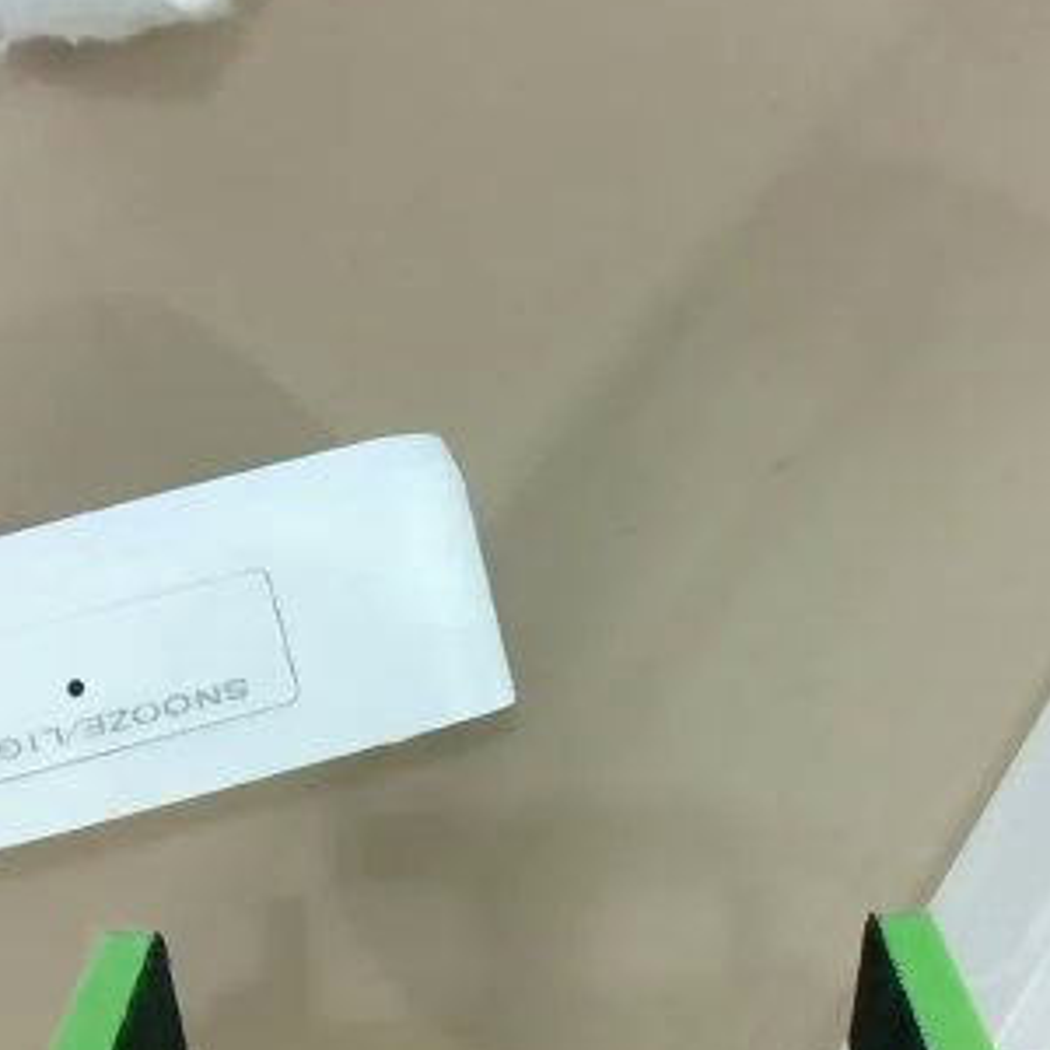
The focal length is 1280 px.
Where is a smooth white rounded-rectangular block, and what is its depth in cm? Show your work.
Pixel: (243, 628)
Opposite edges: (63, 523), (140, 810)
Span in pixels = √((140 − 63)² + (810 − 523)²) = 297 px
Real span ≈ 4.6 cm
Depth = focal length × real span ÷ span in pixels = 1280 × 4.6 ÷ 297 = 19.8 cm
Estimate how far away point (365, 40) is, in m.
0.285
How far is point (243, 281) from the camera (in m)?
0.272
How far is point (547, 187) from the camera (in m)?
0.287
